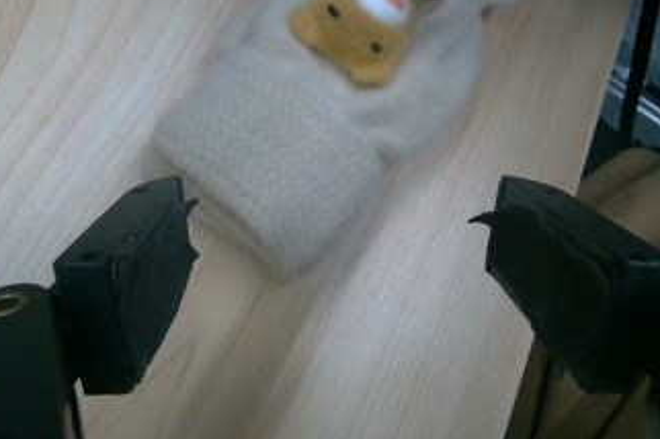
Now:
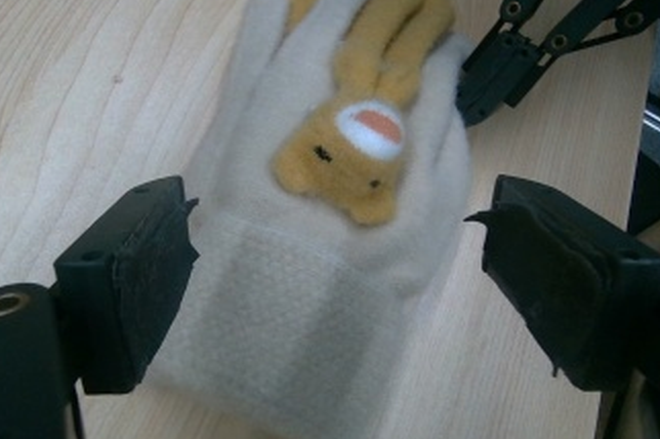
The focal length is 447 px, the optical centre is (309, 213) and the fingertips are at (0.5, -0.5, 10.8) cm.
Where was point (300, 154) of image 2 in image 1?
[314, 10]
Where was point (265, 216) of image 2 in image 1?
[279, 53]
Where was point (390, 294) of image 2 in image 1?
[371, 148]
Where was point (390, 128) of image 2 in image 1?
out of view
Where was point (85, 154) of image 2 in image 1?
[108, 20]
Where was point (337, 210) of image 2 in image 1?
[340, 69]
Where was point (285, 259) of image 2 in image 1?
[287, 87]
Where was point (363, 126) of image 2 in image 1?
out of view
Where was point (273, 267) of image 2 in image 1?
[276, 95]
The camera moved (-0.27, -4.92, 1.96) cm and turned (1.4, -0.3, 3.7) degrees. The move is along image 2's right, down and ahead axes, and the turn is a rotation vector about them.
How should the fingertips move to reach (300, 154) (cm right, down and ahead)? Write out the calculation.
In image 1: (314, 10)
Lens distortion: small
With the camera's turn undone = (314, 10) rotated by (-1.4, 0.3, -3.7) degrees = (304, 23)
Shift in y = 23 − 154 = -131 px
Pixels from centre = 23 − 213 = -190 px
Depth = (focal length × move down − pixels from centre × move ahead) ÷ shift = (447 × (-4.92) − (-190) × 1.96) ÷ (-131) = (-2199.24 − (-372.4)) ÷ (-131) = -1826.84 ÷ (-131) = 13.9 cm
Right of the camera = (x − centre x) × depth ÷ focal length = (300 − 309) × 13.9 ÷ 447 = -0.3 cm
Down from the camera = (y − centre y) × depth ÷ focal length = (154 − 213) × 13.9 ÷ 447 = -1.8 cm
Offset = (right, down, depth) − fingertips = (-0.3, -1.8, 13.9) − (0.5, -0.5, 10.8) = (-0.8, -1.3, 3.1) cm
Would closing now pinch that exact spot? no
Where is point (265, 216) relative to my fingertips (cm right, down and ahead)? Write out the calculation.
In image 1: (279, 53)
Lens distortion: small
With the camera's turn undone = (279, 53) rotated by (-1.4, 0.3, -3.7) degrees = (272, 67)
Shift in y = 67 − 216 = -149 px
Pixels from centre = 67 − 213 = -146 px
Depth = (focal length × move down − pixels from centre × move ahead) ÷ shift = (447 × (-4.92) − (-146) × 1.96) ÷ (-149) = (-2199.24 − (-286.16)) ÷ (-149) = -1913.08 ÷ (-149) = 12.8 cm
Right of the camera = (x − centre x) × depth ÷ focal length = (265 − 309) × 12.8 ÷ 447 = -1.3 cm
Down from the camera = (y − centre y) × depth ÷ focal length = (216 − 213) × 12.8 ÷ 447 = 0.1 cm
Offset = (right, down, depth) − fingertips = (-1.3, 0.1, 12.8) − (0.5, -0.5, 10.8) = (-1.8, 0.6, 2.0) cm
Would closing now pinch that exact spot? no
